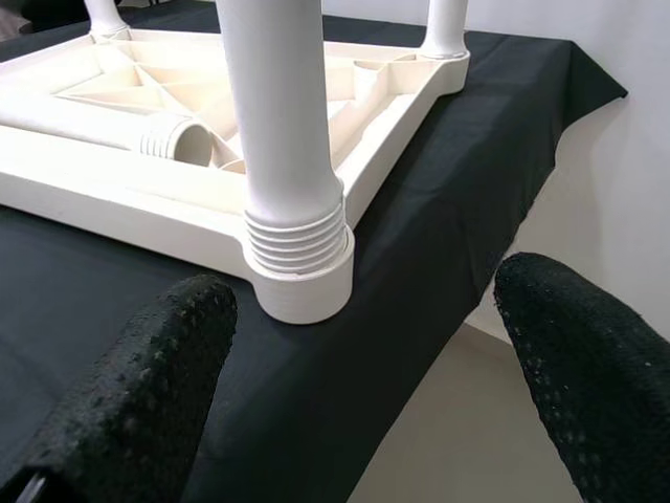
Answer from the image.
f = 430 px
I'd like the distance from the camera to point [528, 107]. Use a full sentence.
Point [528, 107] is at a depth of 43.4 cm.
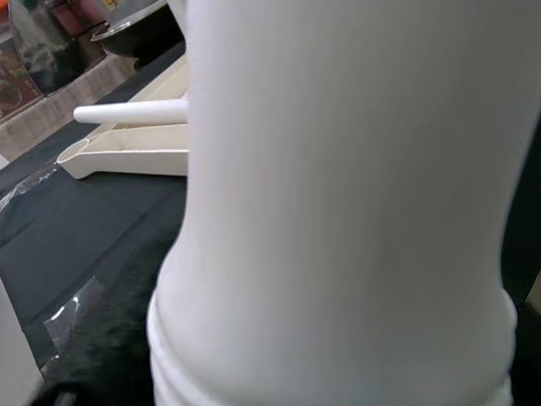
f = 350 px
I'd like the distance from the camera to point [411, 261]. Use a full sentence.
Point [411, 261] is at a depth of 6.4 cm.
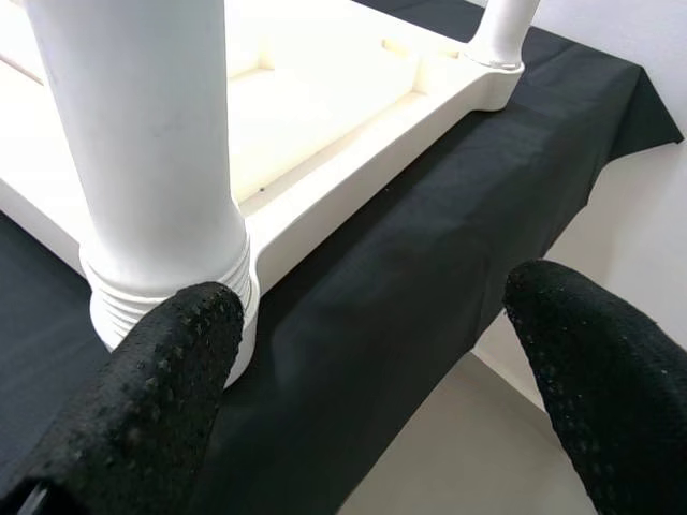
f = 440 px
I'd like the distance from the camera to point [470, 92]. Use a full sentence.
Point [470, 92] is at a depth of 35.6 cm.
